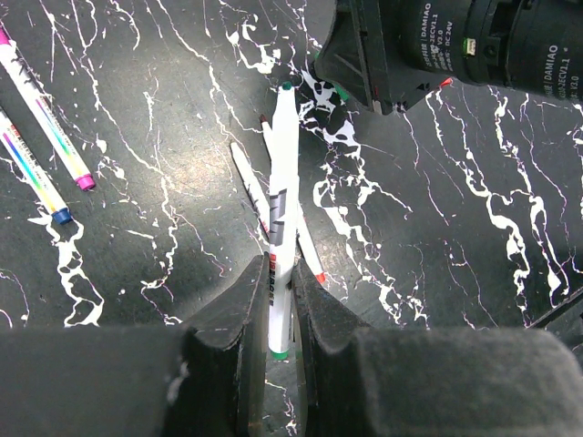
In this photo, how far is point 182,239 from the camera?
25.6cm

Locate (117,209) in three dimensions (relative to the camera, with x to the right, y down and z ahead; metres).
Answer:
(-0.115, -0.007, 0.245)

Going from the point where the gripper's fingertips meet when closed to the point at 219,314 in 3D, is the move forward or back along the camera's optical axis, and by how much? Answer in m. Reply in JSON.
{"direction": "back", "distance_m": 0.062}

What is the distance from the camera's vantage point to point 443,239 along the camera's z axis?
31.3cm

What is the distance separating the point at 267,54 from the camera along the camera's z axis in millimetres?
273

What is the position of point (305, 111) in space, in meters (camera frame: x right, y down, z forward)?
(0.016, -0.086, 0.281)

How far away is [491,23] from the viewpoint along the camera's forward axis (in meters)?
0.140

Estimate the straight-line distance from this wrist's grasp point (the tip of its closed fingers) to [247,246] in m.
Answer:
0.122

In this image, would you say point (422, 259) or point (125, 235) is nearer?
point (125, 235)

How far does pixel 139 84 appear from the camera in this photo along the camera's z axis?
0.249 meters

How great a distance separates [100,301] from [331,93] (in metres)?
0.231

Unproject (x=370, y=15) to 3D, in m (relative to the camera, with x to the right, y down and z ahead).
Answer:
(0.041, -0.099, 0.171)

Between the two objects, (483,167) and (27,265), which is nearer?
(27,265)

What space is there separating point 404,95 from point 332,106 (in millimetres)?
93

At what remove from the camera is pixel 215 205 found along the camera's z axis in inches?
10.32

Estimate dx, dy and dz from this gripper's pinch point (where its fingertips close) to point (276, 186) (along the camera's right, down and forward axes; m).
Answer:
(-0.001, -0.031, -0.027)

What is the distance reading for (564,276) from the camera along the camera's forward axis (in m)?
0.351

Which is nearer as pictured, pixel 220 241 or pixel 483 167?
pixel 220 241

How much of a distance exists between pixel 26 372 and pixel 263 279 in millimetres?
92

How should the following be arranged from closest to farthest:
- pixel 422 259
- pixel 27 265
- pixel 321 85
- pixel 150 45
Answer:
pixel 27 265, pixel 150 45, pixel 321 85, pixel 422 259

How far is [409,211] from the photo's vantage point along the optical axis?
305 millimetres

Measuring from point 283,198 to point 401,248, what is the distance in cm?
20.6

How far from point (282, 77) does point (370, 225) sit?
13.6 cm

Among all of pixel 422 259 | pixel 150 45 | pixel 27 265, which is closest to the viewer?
pixel 27 265

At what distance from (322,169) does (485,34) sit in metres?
0.155

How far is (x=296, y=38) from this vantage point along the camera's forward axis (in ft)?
0.917

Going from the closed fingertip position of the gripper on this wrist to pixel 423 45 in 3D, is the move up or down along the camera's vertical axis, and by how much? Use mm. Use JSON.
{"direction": "up", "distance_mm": 102}
